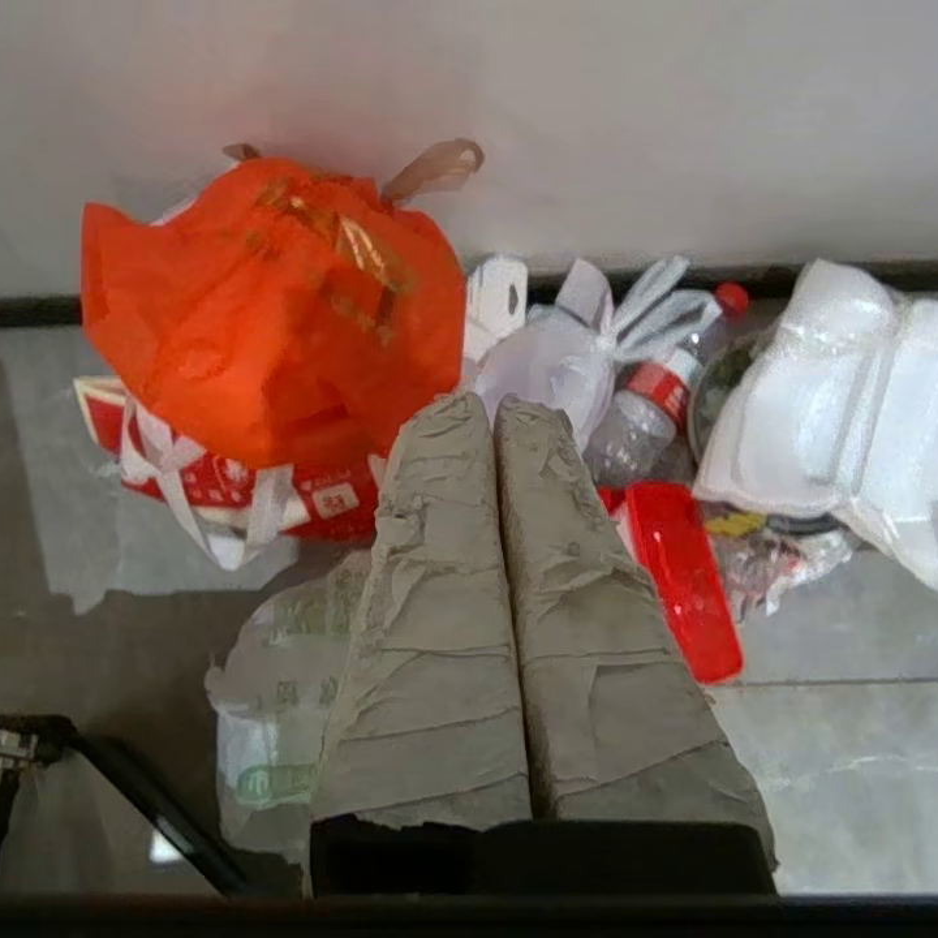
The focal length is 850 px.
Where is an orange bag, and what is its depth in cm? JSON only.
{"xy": [269, 301], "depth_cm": 50.0}
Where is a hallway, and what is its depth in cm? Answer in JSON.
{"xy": [881, 783], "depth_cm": 68.5}
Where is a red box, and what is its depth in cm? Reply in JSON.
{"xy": [687, 585], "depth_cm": 67.6}
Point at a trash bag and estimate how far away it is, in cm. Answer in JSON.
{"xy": [275, 704], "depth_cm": 56.5}
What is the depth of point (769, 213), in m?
0.672
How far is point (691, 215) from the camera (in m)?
0.673
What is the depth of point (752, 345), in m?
0.697
